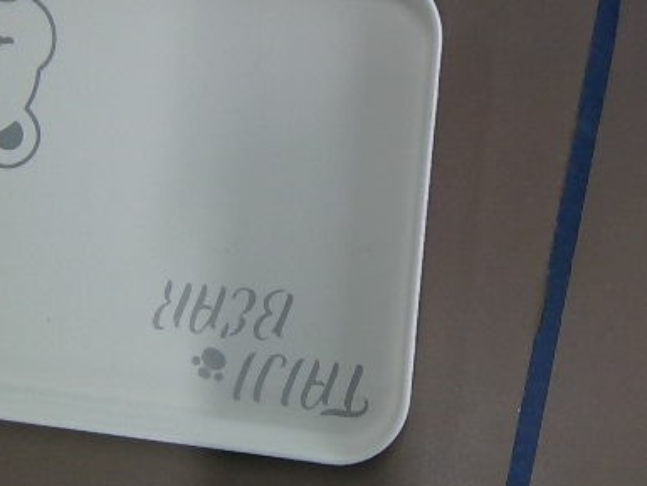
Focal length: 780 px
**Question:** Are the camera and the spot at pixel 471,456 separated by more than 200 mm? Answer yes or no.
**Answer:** yes

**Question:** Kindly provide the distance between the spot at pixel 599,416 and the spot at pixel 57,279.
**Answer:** About 256 mm.

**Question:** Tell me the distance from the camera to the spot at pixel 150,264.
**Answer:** About 371 mm.

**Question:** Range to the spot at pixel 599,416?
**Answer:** The depth is 337 mm.

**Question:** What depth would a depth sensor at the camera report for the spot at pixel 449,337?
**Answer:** About 346 mm from the camera.

